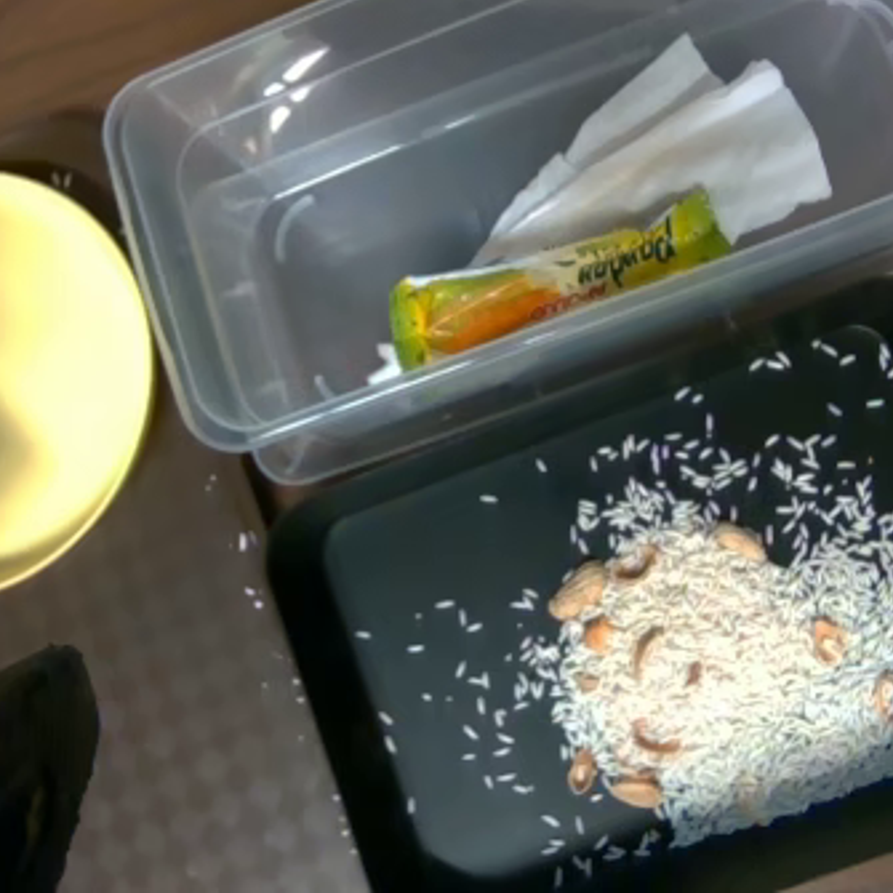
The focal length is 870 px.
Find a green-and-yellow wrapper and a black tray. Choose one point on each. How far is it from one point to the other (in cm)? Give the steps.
Green-and-yellow wrapper: pixel (459, 307), depth ≈ 32.9 cm
Black tray: pixel (395, 545), depth ≈ 35.6 cm
Offset across the image ≈ 9.8 cm
Depth offset = 35.6 - 32.9 = 2.7 cm
Total distance = √(offset across the image² + depth offset²) = √(9.8² + 2.7²) = 10.2 cm
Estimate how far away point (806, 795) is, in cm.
32.7
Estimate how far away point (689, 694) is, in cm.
33.5
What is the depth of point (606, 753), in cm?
33.5
